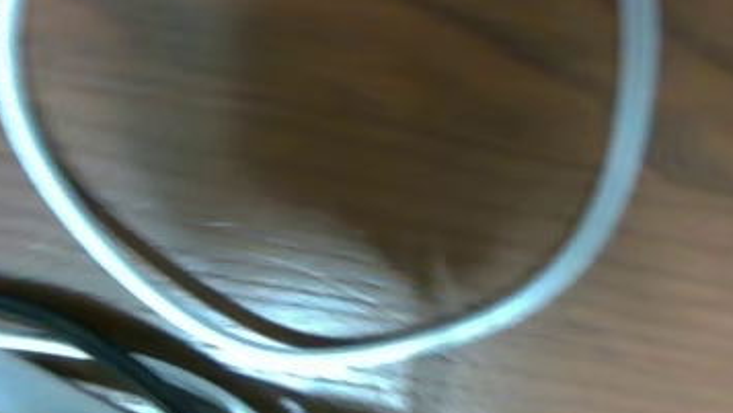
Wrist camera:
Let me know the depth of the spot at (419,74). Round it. 0.11 m
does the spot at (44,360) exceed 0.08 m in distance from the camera yes
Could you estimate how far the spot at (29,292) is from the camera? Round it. 0.12 m
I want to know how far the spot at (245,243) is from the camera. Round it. 0.12 m
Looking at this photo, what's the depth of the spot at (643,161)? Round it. 0.12 m
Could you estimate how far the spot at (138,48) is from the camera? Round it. 0.11 m
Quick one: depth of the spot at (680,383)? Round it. 0.13 m
